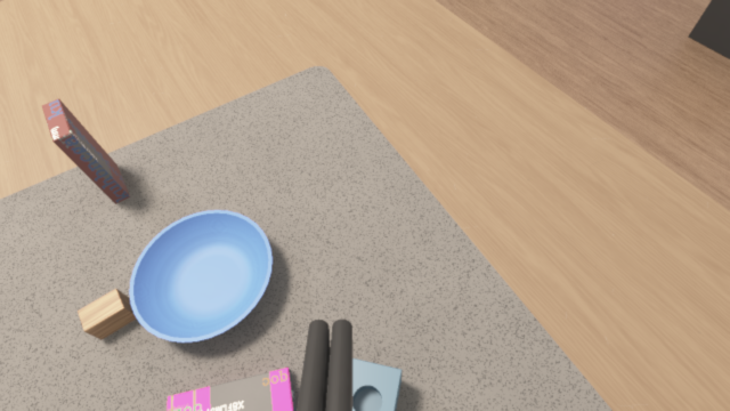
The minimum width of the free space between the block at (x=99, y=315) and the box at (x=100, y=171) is 108mm.
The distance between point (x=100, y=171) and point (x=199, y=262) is 123mm.
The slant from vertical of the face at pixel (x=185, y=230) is 36°.
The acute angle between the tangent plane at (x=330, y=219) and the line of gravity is 90°.
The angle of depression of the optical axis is 57°.
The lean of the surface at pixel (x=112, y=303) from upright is 90°.
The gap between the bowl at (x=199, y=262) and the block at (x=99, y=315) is 8mm.
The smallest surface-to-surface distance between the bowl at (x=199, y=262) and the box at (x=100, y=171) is 81mm.
